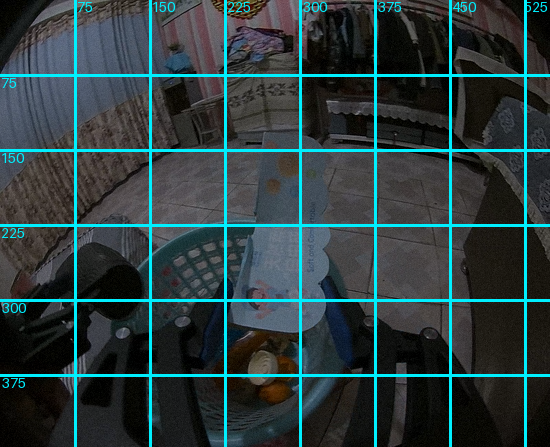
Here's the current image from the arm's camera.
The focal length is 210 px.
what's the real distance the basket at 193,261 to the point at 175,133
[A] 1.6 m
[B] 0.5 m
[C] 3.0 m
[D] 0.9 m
[C]
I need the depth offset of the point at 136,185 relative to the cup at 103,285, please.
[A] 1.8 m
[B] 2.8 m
[A]
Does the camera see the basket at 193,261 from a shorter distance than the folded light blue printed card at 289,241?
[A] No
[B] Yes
[A]
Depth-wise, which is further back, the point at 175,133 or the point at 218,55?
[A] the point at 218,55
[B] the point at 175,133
[B]
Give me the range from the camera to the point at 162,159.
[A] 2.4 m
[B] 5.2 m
[A]
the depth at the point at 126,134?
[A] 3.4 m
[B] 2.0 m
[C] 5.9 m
[B]
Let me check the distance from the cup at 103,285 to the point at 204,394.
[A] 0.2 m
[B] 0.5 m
[A]
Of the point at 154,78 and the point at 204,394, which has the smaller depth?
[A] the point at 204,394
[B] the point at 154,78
[A]
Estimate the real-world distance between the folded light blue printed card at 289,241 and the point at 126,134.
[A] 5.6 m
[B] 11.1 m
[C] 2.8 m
[C]
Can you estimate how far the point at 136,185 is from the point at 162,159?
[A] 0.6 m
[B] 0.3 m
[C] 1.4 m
[A]
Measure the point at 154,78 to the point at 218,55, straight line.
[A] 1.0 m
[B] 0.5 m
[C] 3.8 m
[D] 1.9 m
[A]
